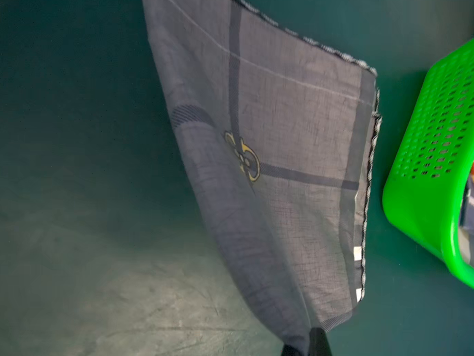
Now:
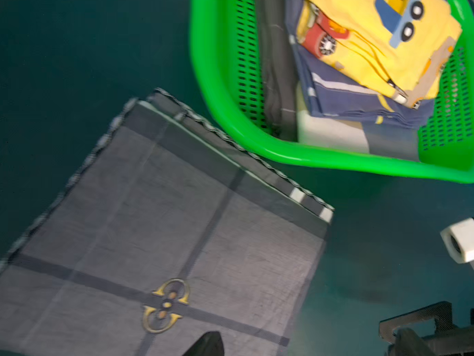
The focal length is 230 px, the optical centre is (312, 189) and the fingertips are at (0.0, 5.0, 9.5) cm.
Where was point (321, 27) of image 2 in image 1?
out of view
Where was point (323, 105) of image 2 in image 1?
[465, 218]
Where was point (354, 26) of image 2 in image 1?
out of view
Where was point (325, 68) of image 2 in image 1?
[471, 184]
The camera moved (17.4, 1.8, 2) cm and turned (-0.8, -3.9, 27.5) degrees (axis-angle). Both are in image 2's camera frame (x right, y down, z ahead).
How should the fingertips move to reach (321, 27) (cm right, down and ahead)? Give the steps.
Same point in image 1: out of view, so can't triangulate
Depth ~ 22.8 cm
Right of the camera ~ 0.9 cm
Down from the camera ~ -15.1 cm
From the fingertips = (right, down, depth) - fingertips = (0.9, -15.1, 22.8) - (0.0, 5.0, 9.5) = (0.9, -20.1, 13.3) cm
Would closing now pinch that exact spot? no
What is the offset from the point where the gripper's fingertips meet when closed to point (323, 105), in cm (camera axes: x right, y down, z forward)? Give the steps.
Same point in image 1: (465, 218)
Lens distortion: small
With the camera's turn undone = (465, 218) rotated by (0.8, 3.9, -27.5) degrees = (483, 135)
Parallax in x = 483 - 323 = 160 px
Pixels from centre = 483 - 312 = 171 px
Depth = (focal length * move right - pixels from centre * move ahead) / parallax = (230 * 17.4 - 171 * 2) / 160 = (4002 - 342) / 160 = 3660 / 160 = 22.9 cm
Right of the camera ~ 1.1 cm
Down from the camera ~ -7.9 cm
From the fingertips = (right, down, depth) - fingertips = (1.1, -7.9, 22.9) - (0.0, 5.0, 9.5) = (1.1, -12.9, 13.4) cm
Would closing now pinch that exact spot? no
